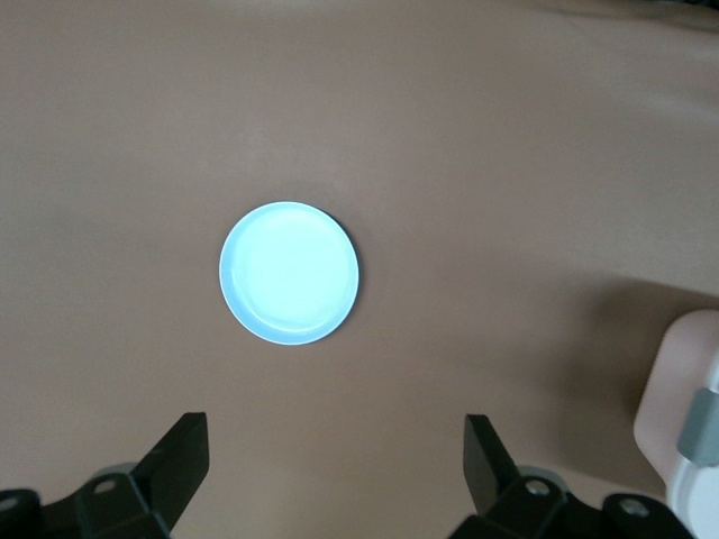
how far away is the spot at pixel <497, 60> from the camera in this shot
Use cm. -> 51.1
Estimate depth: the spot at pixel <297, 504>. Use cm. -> 61.4
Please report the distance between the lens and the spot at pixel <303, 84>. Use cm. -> 54.5
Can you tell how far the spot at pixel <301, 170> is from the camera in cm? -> 55.9
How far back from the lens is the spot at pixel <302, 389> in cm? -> 59.3
